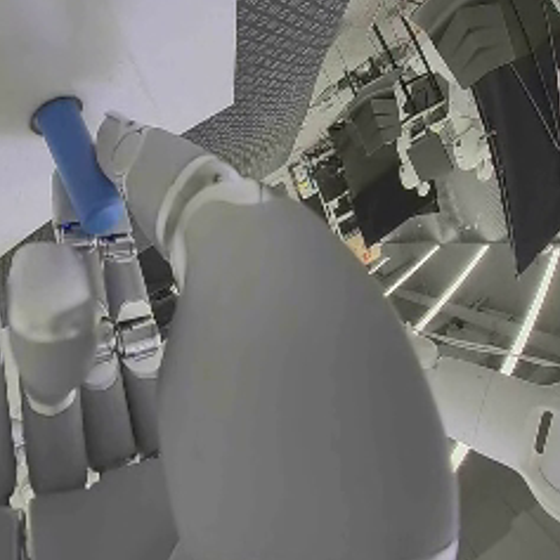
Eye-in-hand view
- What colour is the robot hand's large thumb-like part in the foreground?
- Grey
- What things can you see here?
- Robot hand, blue peg, white surface, robot arm, strip lights
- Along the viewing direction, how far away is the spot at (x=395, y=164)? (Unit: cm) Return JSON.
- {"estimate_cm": 250.6}
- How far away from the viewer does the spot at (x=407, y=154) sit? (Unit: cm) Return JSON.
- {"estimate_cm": 217.6}
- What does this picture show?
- A grey robot hand is close to a blue peg that meets a white surface, with a room and other robot parts in the background.
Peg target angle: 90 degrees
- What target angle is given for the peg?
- 90 degrees
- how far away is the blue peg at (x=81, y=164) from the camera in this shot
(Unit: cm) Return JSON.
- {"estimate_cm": 9.2}
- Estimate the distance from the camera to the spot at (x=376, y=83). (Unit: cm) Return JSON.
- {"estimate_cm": 168.0}
